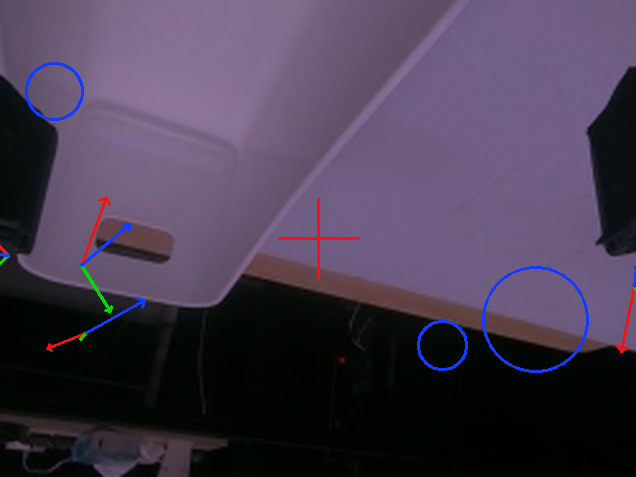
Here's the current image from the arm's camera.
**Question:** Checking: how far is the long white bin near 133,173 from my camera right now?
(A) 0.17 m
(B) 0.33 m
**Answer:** B

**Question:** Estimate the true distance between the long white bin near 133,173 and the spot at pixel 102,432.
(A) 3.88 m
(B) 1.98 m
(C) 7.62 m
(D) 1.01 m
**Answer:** D

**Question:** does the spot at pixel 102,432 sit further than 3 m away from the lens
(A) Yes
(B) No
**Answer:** B

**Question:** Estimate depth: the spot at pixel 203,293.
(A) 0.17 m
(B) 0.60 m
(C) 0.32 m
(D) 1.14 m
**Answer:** C

